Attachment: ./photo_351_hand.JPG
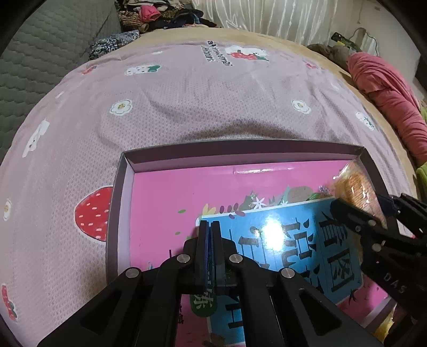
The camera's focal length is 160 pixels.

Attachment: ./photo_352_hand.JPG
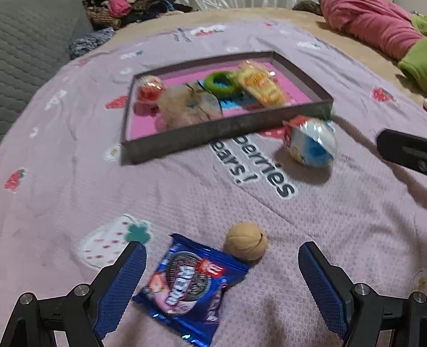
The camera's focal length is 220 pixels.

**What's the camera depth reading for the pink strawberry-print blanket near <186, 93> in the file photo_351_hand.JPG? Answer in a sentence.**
From where the picture was taken, the pink strawberry-print blanket near <186, 93> in the file photo_351_hand.JPG is about 20.7 cm away.

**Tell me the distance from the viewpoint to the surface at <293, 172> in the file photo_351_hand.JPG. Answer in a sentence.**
Seen from the camera, the surface at <293, 172> in the file photo_351_hand.JPG lies at a depth of 15.9 cm.

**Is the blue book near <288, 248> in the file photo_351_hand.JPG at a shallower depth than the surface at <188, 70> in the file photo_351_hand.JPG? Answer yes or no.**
yes

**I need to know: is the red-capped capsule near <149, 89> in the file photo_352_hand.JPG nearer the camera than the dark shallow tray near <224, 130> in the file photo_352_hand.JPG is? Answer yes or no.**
no

